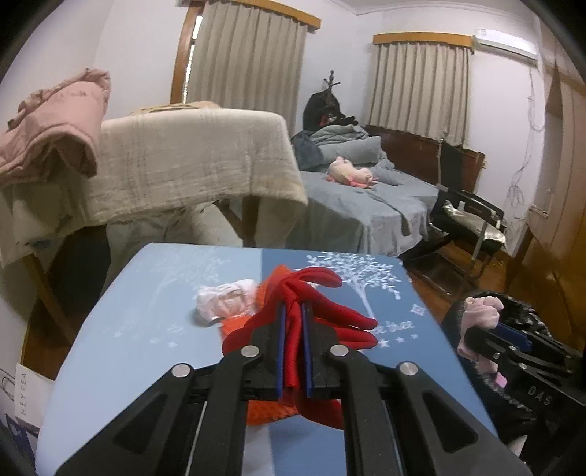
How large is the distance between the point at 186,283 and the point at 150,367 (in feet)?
0.545

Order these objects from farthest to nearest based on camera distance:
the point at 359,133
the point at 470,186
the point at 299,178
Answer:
the point at 470,186 > the point at 359,133 > the point at 299,178

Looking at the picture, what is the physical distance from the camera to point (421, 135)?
2155 millimetres

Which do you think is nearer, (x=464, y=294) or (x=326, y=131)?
(x=464, y=294)

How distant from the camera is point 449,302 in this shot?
1125mm

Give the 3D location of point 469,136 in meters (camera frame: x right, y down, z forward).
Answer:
(1.987, -1.273, 1.690)

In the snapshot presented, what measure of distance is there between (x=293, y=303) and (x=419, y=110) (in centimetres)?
303.9

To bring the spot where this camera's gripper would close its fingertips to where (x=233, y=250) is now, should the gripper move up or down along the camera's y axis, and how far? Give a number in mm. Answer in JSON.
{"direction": "up", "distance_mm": 32}

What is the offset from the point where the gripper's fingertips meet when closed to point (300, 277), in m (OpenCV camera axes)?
(0.005, -0.017, 0.011)

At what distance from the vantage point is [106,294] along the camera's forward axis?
27.7 centimetres

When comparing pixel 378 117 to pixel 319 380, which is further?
pixel 378 117

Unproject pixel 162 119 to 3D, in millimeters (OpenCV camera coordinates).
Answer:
(-333, -333, 432)

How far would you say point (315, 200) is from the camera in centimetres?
106.6

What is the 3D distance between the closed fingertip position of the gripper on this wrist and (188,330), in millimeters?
206

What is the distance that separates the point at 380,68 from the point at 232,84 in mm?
2044

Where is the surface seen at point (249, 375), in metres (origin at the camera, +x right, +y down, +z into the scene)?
(-0.015, 0.043, 0.067)

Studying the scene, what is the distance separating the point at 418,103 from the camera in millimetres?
2026

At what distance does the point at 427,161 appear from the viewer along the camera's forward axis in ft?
7.175

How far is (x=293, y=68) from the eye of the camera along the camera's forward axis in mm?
2206

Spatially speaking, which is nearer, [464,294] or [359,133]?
[464,294]

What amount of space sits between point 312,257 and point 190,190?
1.272ft

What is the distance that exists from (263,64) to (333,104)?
1.106 m

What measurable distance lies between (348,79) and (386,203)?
2869 millimetres

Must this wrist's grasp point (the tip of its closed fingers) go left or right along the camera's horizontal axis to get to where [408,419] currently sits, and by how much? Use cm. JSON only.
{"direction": "right", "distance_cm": 3.4}

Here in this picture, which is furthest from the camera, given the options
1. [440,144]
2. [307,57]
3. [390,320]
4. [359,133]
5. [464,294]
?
[307,57]

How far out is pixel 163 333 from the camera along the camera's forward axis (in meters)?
0.248

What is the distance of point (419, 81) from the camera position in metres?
1.868
